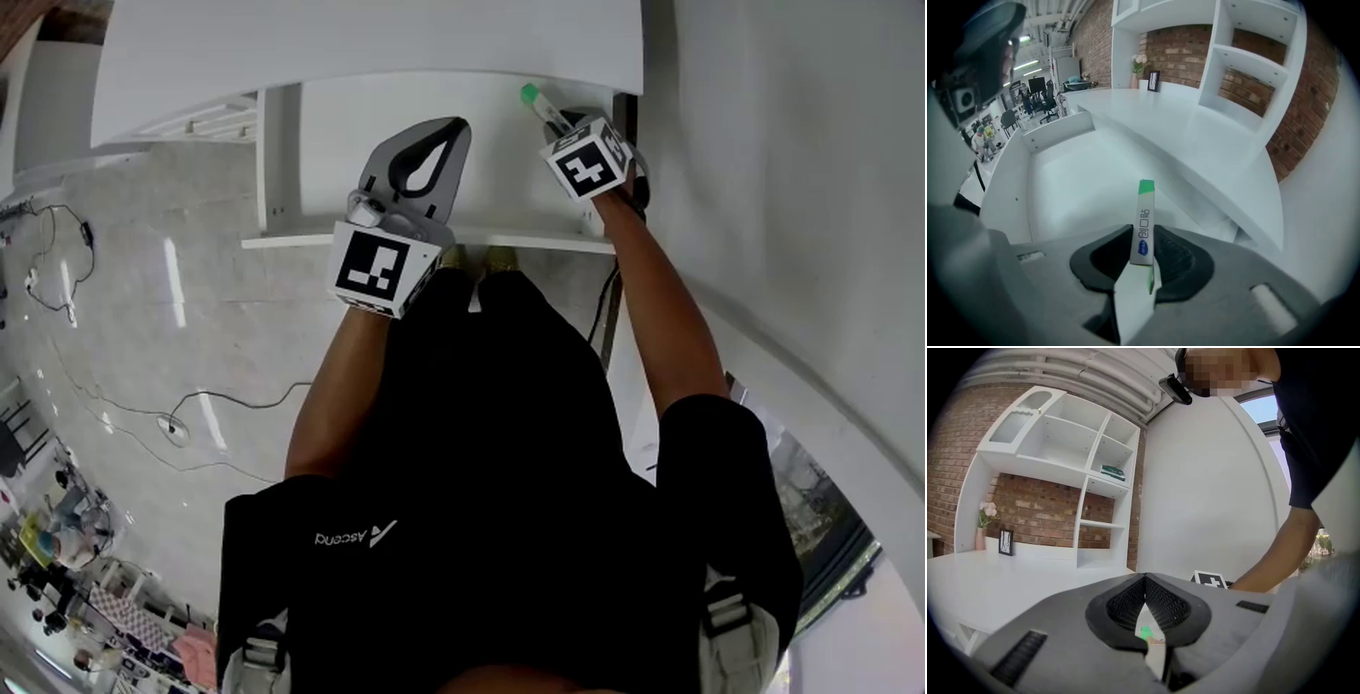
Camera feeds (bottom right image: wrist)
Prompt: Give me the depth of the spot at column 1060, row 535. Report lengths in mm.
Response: 633 millimetres

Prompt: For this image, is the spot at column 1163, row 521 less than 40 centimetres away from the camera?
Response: no

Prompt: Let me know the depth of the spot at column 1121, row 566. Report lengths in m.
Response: 0.613 metres

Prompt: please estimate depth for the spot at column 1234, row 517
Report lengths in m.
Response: 0.467 metres

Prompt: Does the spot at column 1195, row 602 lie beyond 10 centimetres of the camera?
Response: no

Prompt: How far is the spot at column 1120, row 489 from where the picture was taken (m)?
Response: 0.650 metres

